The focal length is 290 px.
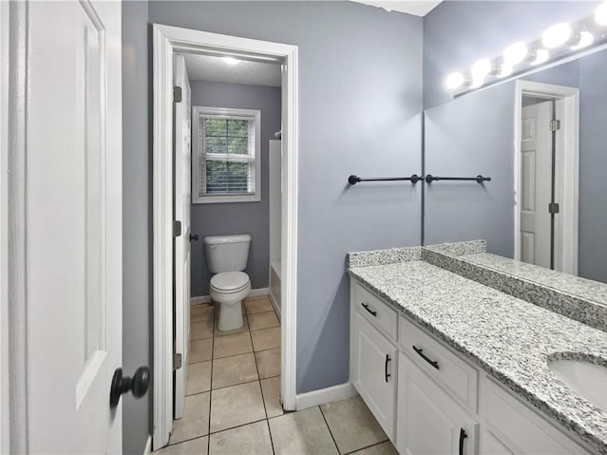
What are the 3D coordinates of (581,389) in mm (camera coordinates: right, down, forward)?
(803, 468, 839)

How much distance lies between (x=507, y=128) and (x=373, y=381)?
1.40 meters

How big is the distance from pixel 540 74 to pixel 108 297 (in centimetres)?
172

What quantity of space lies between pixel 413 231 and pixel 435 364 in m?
1.00

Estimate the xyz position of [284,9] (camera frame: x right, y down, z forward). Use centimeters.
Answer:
(-10, -117, 157)

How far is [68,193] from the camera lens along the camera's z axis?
0.37m

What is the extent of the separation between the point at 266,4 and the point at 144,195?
1173mm

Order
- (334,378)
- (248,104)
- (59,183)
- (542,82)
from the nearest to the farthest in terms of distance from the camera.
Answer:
(59,183)
(542,82)
(334,378)
(248,104)

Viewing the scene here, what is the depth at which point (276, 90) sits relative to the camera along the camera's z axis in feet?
11.0

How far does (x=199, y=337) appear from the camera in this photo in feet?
8.38

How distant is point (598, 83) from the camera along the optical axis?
3.40 feet

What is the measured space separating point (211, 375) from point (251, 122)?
8.45ft

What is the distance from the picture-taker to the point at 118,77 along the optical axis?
0.64 m

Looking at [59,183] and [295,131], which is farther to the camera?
[295,131]

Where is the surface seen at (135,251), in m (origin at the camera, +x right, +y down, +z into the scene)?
(-0.70, 0.10, 1.21)

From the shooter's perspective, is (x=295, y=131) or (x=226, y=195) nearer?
(x=295, y=131)

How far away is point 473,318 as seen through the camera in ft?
3.55

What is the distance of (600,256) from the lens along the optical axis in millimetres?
1061

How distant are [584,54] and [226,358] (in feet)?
8.52

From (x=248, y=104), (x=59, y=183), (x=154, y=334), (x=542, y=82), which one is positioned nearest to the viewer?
(x=59, y=183)

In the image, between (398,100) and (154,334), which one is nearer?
(154,334)

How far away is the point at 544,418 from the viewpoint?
695 millimetres

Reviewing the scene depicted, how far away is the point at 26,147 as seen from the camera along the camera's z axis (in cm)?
28
